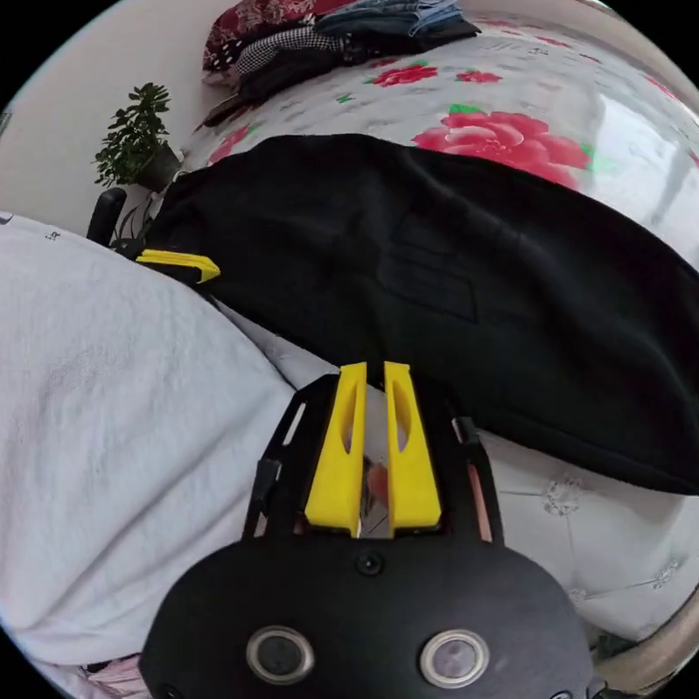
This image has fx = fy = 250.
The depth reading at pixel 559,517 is fifteen centimetres.
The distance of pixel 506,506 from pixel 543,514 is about four centimetres.
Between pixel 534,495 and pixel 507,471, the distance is four centimetres.
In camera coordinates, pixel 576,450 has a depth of sixteen centimetres.
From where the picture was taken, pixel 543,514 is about sixteen centimetres away.
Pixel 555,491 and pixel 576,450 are four centimetres apart.
